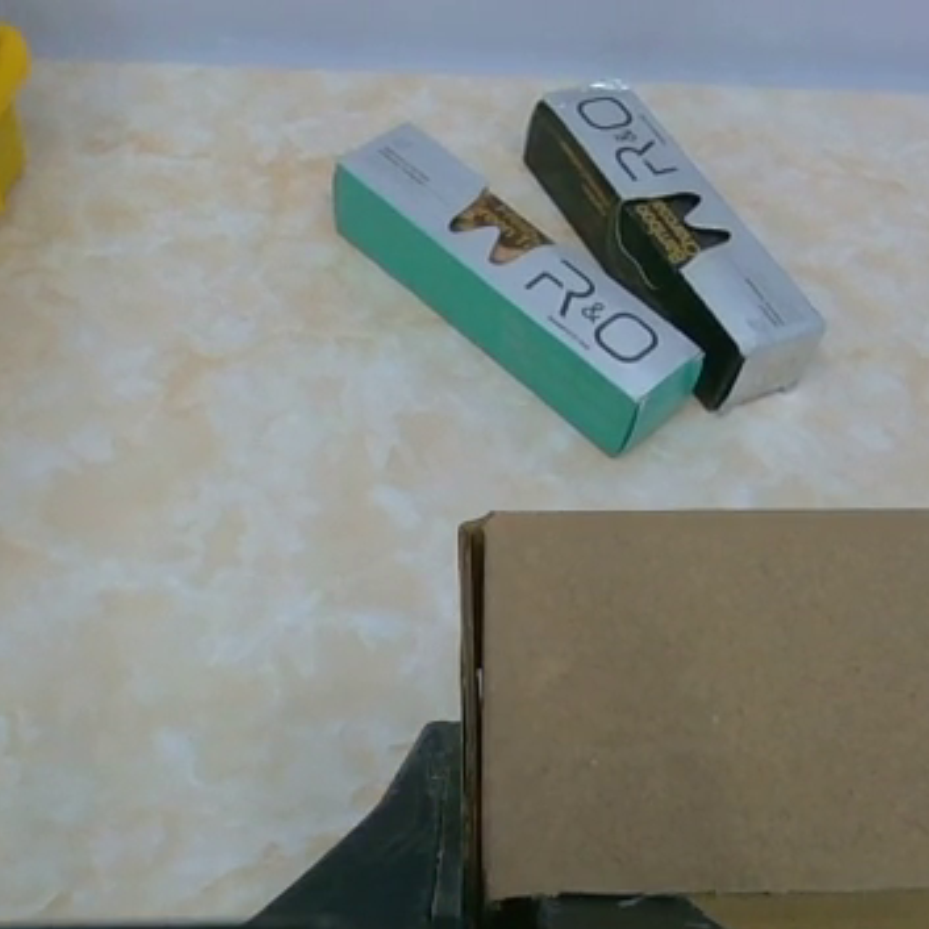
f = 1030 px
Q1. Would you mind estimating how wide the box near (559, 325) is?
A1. 54 mm.

